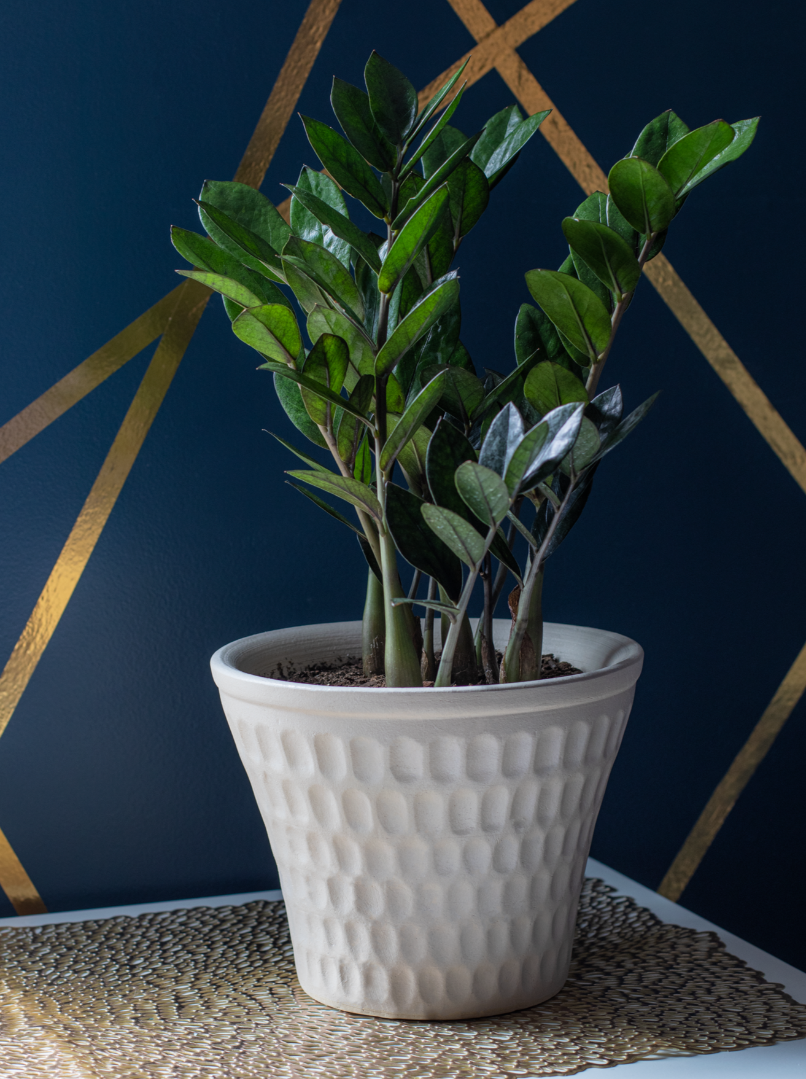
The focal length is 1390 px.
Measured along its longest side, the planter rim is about 17.5 centimetres.
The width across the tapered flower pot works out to 18.9 centimetres.
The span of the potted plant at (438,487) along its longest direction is 39.8 centimetres.
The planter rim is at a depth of 55.4 centimetres.
